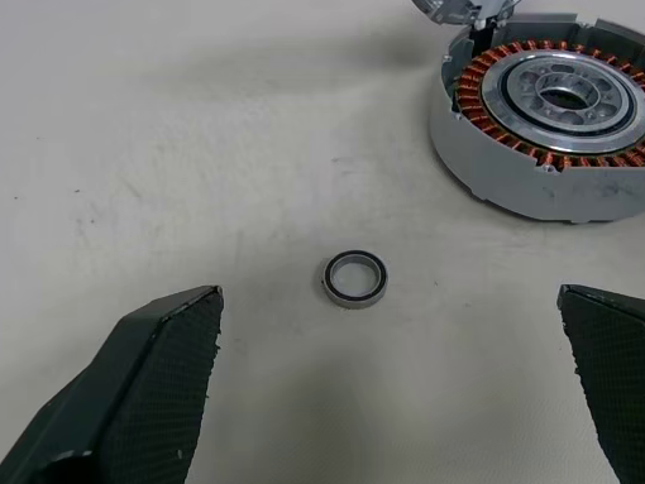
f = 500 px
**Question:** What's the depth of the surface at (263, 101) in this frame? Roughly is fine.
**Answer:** 21cm

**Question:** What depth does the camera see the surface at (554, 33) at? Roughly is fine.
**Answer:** 20cm

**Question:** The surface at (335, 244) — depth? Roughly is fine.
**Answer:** 16cm

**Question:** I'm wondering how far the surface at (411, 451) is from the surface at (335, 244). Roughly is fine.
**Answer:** 7cm

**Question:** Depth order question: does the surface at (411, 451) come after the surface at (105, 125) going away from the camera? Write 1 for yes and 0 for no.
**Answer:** 0

